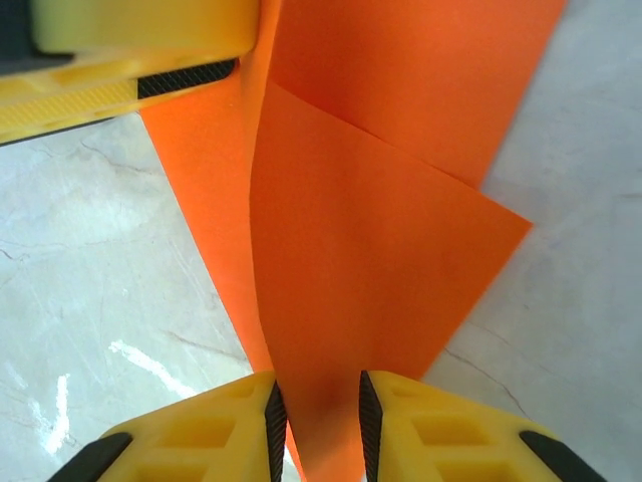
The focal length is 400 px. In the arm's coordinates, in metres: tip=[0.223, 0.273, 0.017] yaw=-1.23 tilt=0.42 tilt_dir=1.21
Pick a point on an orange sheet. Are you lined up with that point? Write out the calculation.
Orange sheet: at (381, 230)
Spot straight below the gripper: (322, 391)
Error right in the picture ≈ 0.013 m
Error up in the picture ≈ 0.039 m
Picture right, in the arm's axes = (cos(yaw), sin(yaw)) = (cos(-1.23), sin(-1.23)) = (0.334, -0.942)
Picture up, in the arm's axes = (-sin(yaw), cos(yaw)) = (0.942, 0.334)
Move = error right × picture right + error up × picture up = 0.013 × (0.334, -0.942) + 0.039 × (0.942, 0.334) = (0.041, 0.001) m
Goal = tip + move = (0.223, 0.273) + (0.041, 0.001) = (0.264, 0.274) m
Distance to move = √(0.041² + 0.001²) = 0.041 m
Lined up (within 0.02 m)? 0.041 ≥ 0.02, so no
